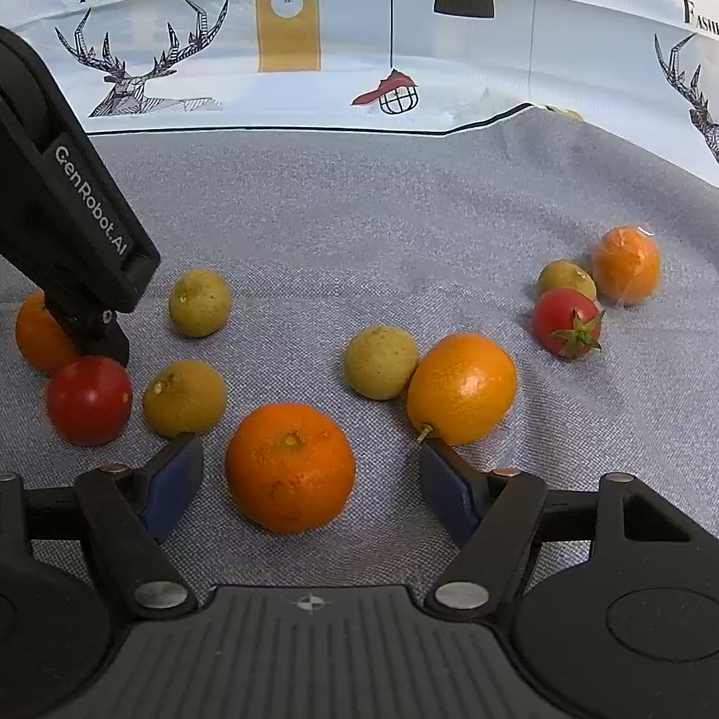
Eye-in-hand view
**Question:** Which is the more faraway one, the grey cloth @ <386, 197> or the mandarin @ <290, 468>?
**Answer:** The grey cloth

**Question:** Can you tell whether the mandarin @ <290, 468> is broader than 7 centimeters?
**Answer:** Nope

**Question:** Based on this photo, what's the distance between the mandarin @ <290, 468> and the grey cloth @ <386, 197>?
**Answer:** 18.4 centimeters

